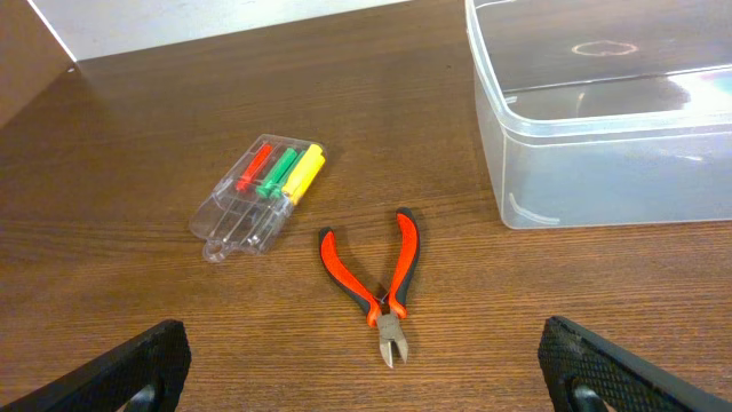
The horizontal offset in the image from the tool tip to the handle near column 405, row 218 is 3 cm to the right.
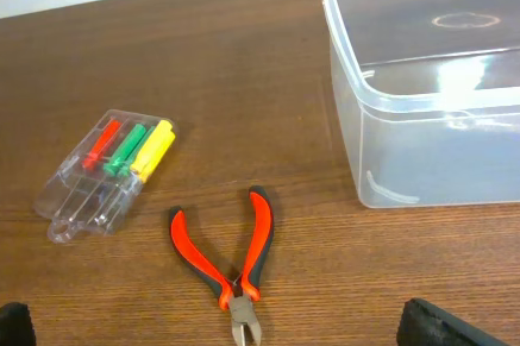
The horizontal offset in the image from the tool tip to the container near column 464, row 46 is 21 cm to the right.
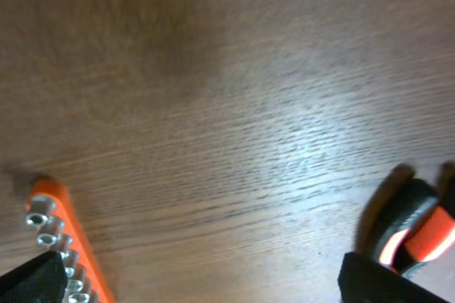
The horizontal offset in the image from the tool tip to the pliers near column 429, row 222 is 14 cm to the right.
